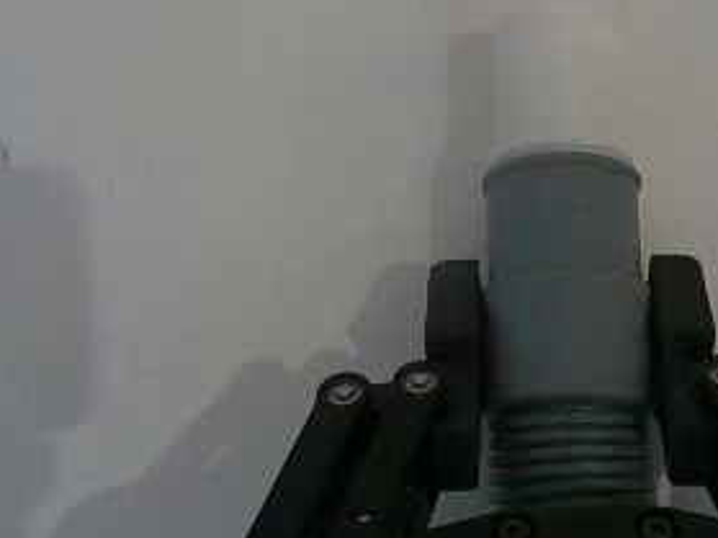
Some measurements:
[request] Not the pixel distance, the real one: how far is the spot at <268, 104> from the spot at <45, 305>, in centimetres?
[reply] It's about 5.1 cm.
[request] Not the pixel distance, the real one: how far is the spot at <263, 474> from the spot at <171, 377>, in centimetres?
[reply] It's about 2.3 cm.
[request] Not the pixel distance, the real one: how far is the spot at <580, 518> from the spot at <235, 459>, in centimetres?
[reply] It's about 7.2 cm.
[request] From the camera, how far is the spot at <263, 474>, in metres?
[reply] Maybe 0.173 m.
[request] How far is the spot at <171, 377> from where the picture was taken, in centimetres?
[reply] 17.7 cm or so.
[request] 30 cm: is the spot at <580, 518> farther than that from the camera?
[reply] no
